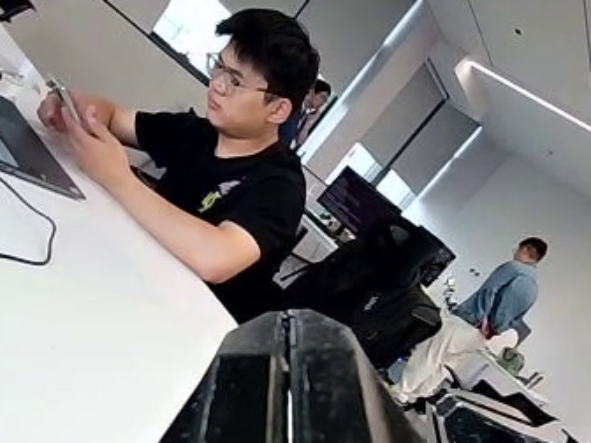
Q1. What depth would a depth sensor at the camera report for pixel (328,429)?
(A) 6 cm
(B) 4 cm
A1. A

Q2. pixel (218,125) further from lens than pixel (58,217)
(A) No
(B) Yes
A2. B

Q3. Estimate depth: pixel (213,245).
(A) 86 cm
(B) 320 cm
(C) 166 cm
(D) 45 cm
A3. A

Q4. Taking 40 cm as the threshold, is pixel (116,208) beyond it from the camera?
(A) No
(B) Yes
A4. B

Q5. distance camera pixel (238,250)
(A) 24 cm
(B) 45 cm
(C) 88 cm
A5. C

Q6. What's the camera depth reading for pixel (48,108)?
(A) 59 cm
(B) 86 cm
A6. B

